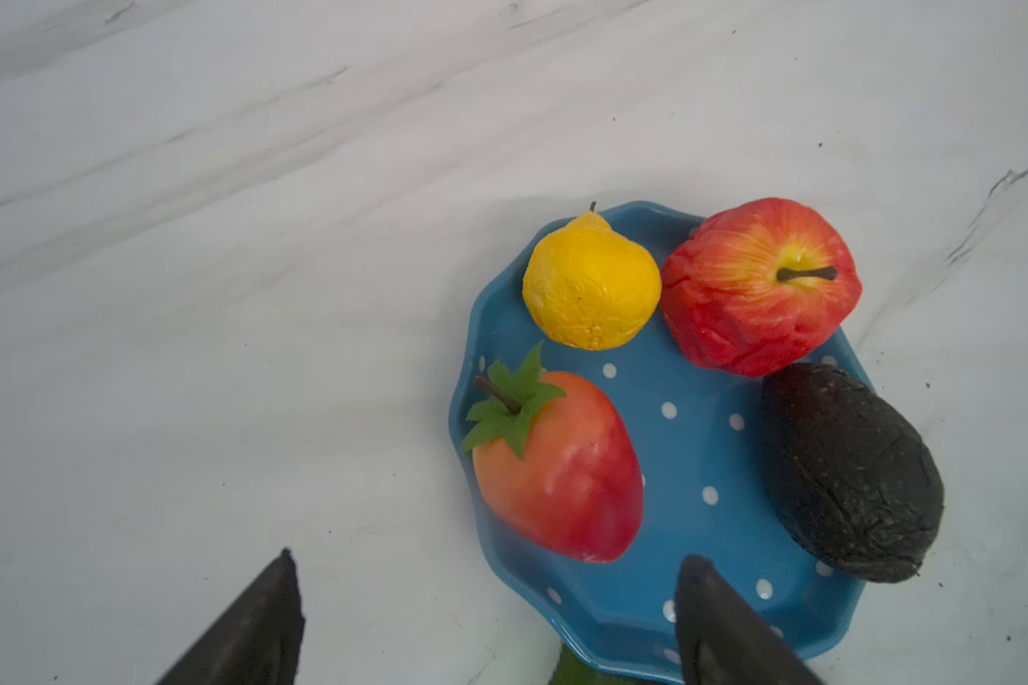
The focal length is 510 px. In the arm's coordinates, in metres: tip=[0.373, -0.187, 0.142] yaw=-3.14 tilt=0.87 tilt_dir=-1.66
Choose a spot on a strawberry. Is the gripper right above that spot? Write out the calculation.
Strawberry: at (557, 467)
Spot straight below the gripper: (455, 552)
Gap right in the picture ~ 0.031 m
Gap up in the picture ~ 0.027 m
Picture right, in the arm's axes = (cos(yaw), sin(yaw)) = (cos(-3.14), sin(-3.14)) = (-1.000, -0.002)
Picture up, in the arm's axes = (-sin(yaw), cos(yaw)) = (0.002, -1.000)
Move = gap right * picture right + gap up * picture up = 0.031 * (-1.000, -0.002) + 0.027 * (0.002, -1.000) = (-0.031, -0.027) m
Goal = tip + move = (0.373, -0.187) + (-0.031, -0.027) = (0.342, -0.214) m
Length of the move = sqrt((-0.031)**2 + (-0.027)**2) = 0.041 m
Lined up (within 0.02 m)? 0.041 >= 0.02, so no
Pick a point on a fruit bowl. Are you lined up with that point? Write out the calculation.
Fruit bowl: at (635, 602)
Spot straight below the gripper: (455, 552)
Gap right in the picture ~ 0.073 m
Gap up in the picture ~ -0.017 m
Picture right, in the arm's axes = (cos(yaw), sin(yaw)) = (cos(-3.14), sin(-3.14)) = (-1.000, -0.002)
Picture up, in the arm's axes = (-sin(yaw), cos(yaw)) = (0.002, -1.000)
Move = gap right * picture right + gap up * picture up = 0.073 * (-1.000, -0.002) + (-0.017) * (0.002, -1.000) = (-0.073, 0.017) m
Goal = tip + move = (0.373, -0.187) + (-0.073, 0.017) = (0.300, -0.170) m
Length of the move = sqrt((-0.073)**2 + 0.017**2) = 0.075 m
Lined up (within 0.02 m)? 0.075 >= 0.02, so no
